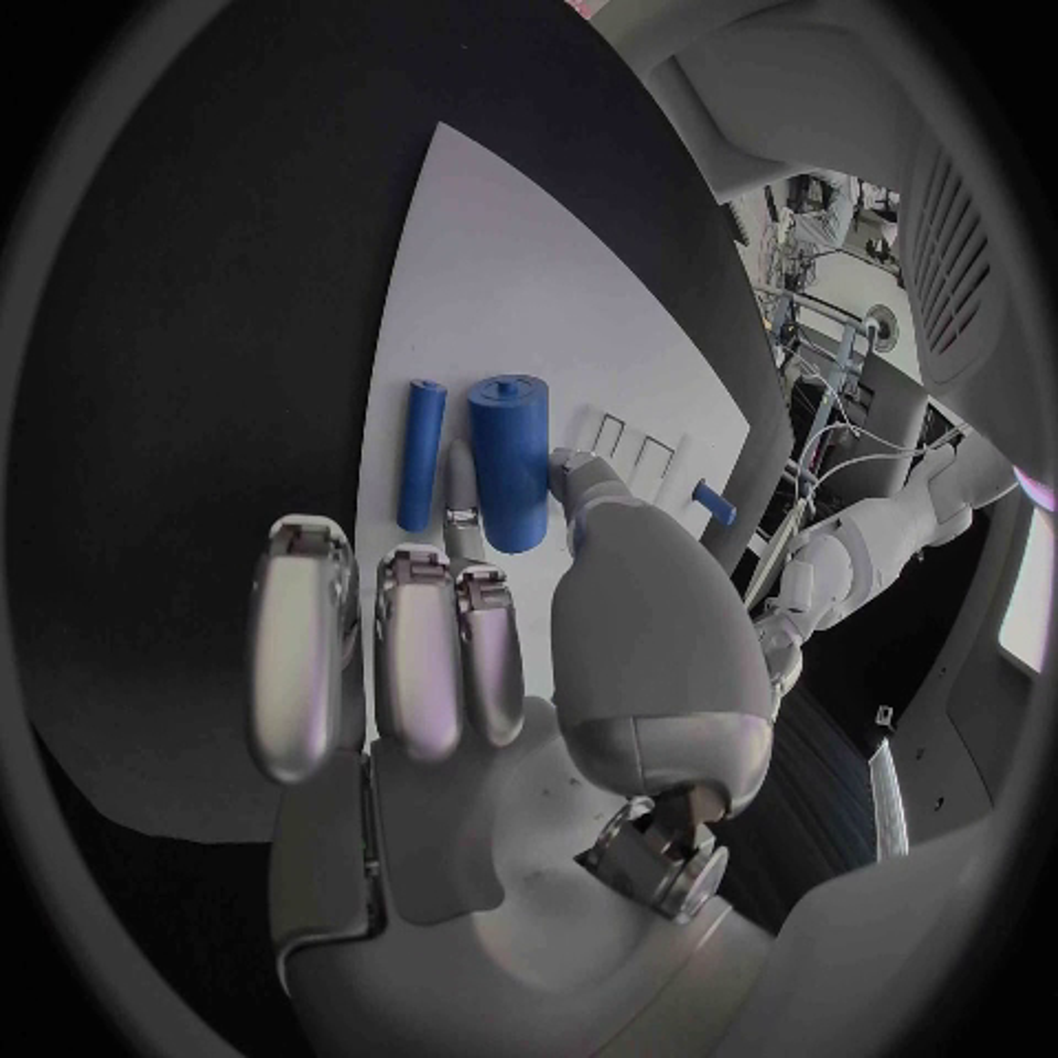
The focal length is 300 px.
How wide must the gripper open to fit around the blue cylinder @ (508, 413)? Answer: 30 mm
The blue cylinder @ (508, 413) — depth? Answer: Its depth is about 109 mm.
